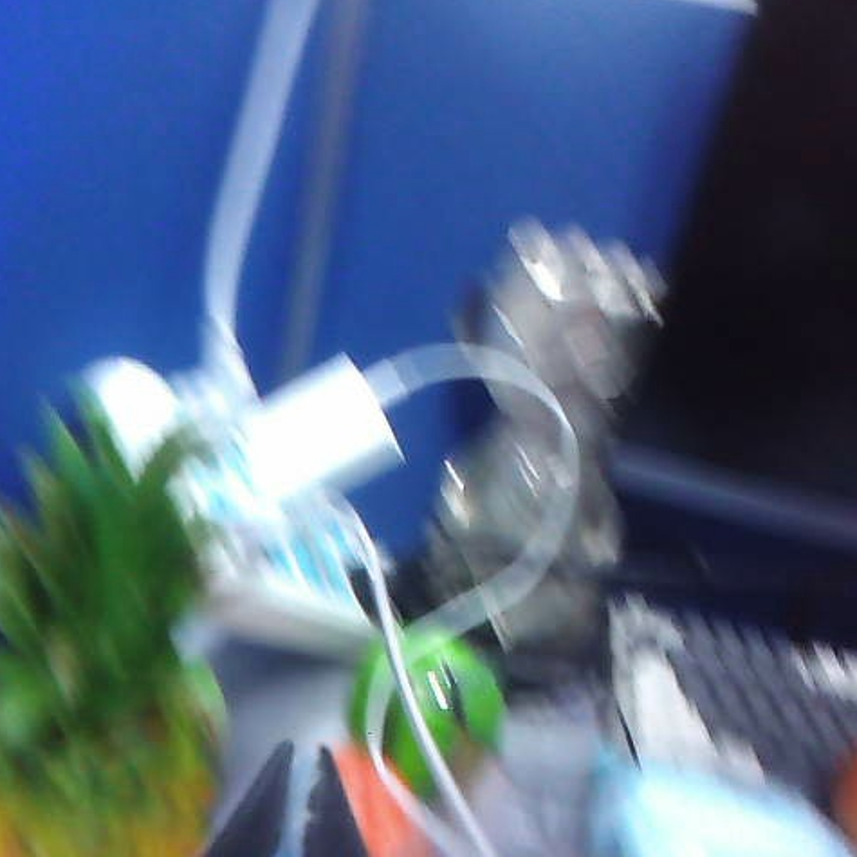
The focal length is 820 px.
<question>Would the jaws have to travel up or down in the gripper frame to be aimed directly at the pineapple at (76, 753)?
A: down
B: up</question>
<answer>A: down</answer>
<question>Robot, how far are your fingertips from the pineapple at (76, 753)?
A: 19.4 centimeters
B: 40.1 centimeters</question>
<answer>A: 19.4 centimeters</answer>
